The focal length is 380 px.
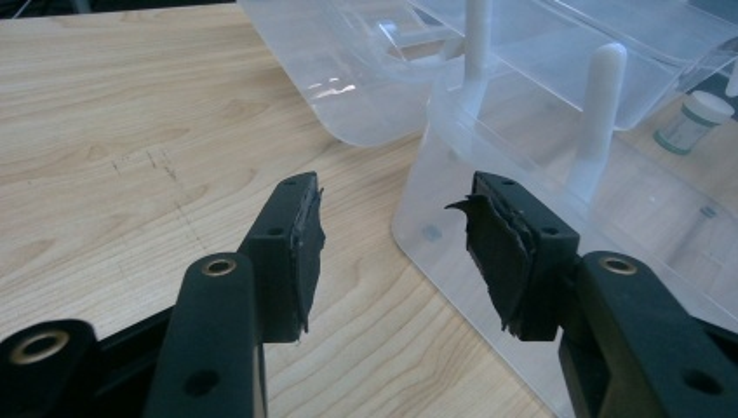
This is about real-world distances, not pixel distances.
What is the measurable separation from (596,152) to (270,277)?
0.124 metres

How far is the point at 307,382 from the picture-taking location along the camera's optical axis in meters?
0.177

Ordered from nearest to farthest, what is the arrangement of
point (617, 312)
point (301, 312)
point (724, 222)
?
point (617, 312) → point (301, 312) → point (724, 222)

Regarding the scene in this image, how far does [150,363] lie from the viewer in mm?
64

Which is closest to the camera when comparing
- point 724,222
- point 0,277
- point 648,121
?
point 0,277

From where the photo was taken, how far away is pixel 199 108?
0.288 meters

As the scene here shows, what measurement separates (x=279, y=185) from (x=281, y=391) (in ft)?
0.369

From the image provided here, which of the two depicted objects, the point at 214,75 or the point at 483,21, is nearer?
the point at 483,21

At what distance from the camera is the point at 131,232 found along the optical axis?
209mm

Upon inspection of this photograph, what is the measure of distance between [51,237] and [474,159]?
0.218m

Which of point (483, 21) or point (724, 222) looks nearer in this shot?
point (483, 21)

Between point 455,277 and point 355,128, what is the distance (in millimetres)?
130

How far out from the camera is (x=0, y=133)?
0.767ft

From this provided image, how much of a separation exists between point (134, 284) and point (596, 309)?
0.202 meters

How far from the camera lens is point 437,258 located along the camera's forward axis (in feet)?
0.705

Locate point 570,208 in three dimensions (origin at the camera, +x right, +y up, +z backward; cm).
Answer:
(7.4, 0.0, -13.8)

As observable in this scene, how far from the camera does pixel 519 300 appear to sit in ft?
0.270

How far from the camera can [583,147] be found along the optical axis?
0.459 ft

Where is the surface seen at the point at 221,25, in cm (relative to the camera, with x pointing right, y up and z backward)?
(-14.8, 18.5, -37.8)

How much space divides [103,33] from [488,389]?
15.86 inches

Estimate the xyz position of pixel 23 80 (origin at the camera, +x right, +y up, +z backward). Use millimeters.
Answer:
(-247, 91, -268)

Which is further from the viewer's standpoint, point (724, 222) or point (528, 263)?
point (724, 222)

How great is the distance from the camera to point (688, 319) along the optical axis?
5.9cm
